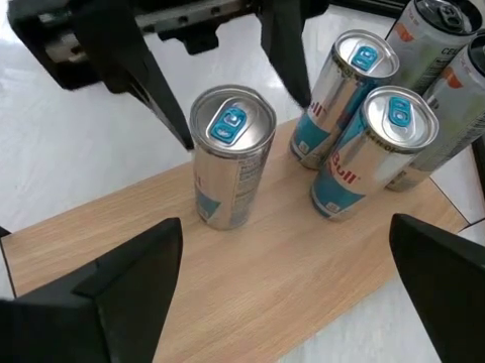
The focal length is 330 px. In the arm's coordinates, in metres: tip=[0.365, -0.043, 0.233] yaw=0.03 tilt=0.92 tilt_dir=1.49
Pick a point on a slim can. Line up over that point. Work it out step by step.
Slim can: pixel (391, 130)
Going straight down, the gripper lands at: (232, 324)
Gap right in the image ≈ 0.087 m
Gap up in the image ≈ 0.100 m
Image right, in the arm's axes = (cos(yaw), sin(yaw)) = (cos(0.03), sin(0.03)) = (1.000, 0.030)
Image up, in the arm's axes = (-sin(yaw), cos(yaw)) = (-0.030, 1.000)
Move = gap right × image right + gap up × image up = 0.087 × (1.000, 0.030) + 0.100 × (-0.030, 1.000) = (0.084, 0.103) m
New position = tip + move = (0.365, -0.043) + (0.084, 0.103) = (0.449, 0.060) m
Length of the move = √(0.084² + 0.103²) = 0.133 m
Lined up before the move (within 0.02 m)? 0.133 ≥ 0.02, so no
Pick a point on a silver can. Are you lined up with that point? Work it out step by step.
Silver can: pixel (435, 26)
Going straight down, the gripper lands at: (232, 324)
Gap right in the image ≈ 0.131 m
Gap up in the image ≈ 0.187 m
Image right, in the arm's axes = (cos(yaw), sin(yaw)) = (cos(0.03), sin(0.03)) = (1.000, 0.030)
Image up, in the arm's axes = (-sin(yaw), cos(yaw)) = (-0.030, 1.000)
Move = gap right × image right + gap up × image up = 0.131 × (1.000, 0.030) + 0.187 × (-0.030, 1.000) = (0.125, 0.191) m
New position = tip + move = (0.365, -0.043) + (0.125, 0.191) = (0.490, 0.148) m
Length of the move = √(0.125² + 0.191²) = 0.228 m
Lined up (within 0.02 m)? 0.228 ≥ 0.02, so no
